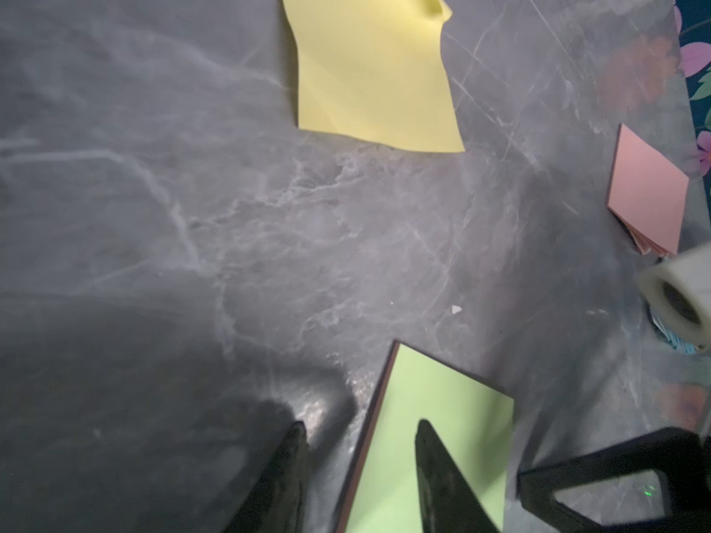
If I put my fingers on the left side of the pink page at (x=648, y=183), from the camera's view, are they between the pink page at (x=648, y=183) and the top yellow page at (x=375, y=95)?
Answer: yes
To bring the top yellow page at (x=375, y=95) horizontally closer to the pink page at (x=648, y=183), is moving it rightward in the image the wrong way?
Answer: no
